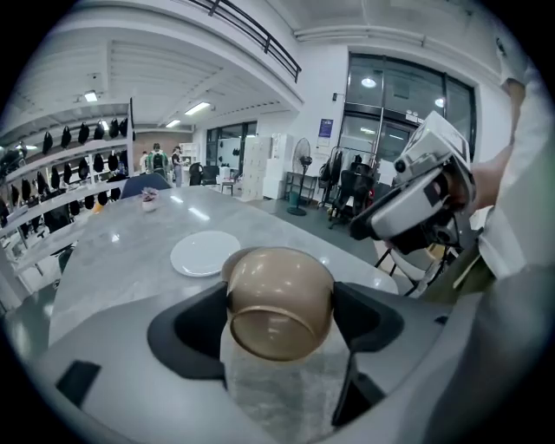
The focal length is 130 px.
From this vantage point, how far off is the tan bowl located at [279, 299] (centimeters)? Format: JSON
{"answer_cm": 6.1}
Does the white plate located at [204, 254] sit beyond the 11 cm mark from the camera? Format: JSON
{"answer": true}
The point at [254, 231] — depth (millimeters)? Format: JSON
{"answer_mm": 381}
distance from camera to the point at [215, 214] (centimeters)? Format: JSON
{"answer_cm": 44.8}
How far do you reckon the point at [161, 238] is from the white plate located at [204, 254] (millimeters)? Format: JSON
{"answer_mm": 155}
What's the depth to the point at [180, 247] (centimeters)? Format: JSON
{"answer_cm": 25.6}
